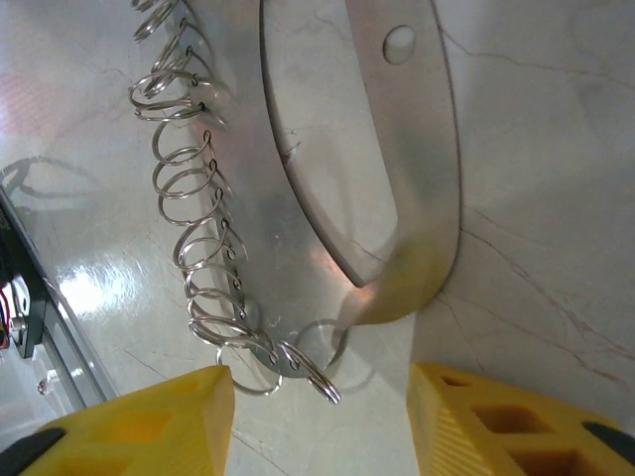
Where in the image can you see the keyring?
[319,381]

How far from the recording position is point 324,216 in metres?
0.11

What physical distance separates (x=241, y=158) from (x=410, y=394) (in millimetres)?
84

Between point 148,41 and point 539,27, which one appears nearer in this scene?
point 539,27

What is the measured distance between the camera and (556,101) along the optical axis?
0.229 feet

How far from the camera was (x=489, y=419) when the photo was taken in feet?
0.24

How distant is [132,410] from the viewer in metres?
0.07

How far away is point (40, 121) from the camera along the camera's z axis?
241 millimetres

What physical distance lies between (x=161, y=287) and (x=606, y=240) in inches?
6.08

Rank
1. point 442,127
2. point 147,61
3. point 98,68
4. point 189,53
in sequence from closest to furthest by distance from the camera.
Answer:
1. point 442,127
2. point 189,53
3. point 147,61
4. point 98,68

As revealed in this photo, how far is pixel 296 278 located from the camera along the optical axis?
11.5 cm

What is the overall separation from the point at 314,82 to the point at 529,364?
8.4cm

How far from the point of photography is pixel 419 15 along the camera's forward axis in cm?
8.4

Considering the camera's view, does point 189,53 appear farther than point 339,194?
Yes

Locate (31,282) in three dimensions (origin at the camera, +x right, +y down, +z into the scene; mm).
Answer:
(-197, 30, 270)

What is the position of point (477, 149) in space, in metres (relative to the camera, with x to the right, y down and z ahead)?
(0.034, -0.018, 0.079)

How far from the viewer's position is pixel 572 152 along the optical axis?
0.07 meters

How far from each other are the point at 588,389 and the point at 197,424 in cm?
7.2
